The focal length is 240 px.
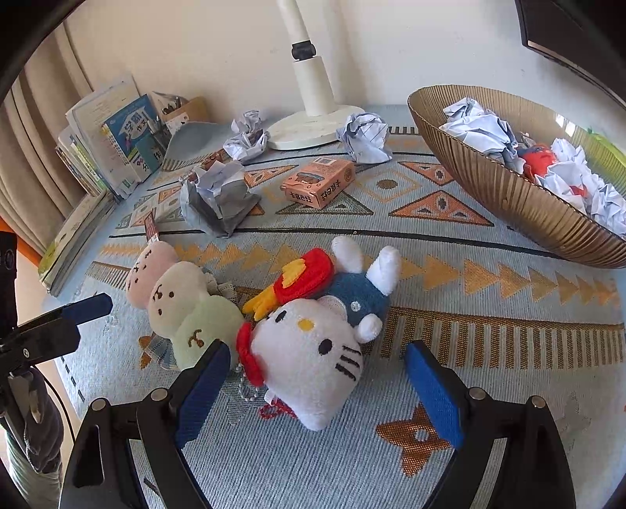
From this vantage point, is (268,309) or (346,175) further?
(346,175)

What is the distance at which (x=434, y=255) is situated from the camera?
147mm

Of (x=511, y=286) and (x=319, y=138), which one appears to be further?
(x=319, y=138)

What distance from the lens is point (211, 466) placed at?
0.099 m

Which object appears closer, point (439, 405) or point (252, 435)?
point (439, 405)

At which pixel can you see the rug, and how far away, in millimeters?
(488, 375), 95 millimeters

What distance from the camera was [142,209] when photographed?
34.1 cm

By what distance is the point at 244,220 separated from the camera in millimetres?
219

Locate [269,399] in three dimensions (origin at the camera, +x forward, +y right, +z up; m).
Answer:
(0.114, -0.024, -0.064)

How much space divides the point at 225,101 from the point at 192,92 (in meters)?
0.098

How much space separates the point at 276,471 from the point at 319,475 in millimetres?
23

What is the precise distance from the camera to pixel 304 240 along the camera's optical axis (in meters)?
0.182

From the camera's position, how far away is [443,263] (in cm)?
14.1

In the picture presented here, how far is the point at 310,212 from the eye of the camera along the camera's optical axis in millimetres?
201

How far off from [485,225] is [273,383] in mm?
179

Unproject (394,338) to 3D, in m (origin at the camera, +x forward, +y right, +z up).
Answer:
(0.123, 0.043, -0.033)

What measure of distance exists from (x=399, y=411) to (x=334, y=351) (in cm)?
5.0

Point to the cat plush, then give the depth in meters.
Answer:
(308, 353), 0.092 meters

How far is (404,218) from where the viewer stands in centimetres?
17.2
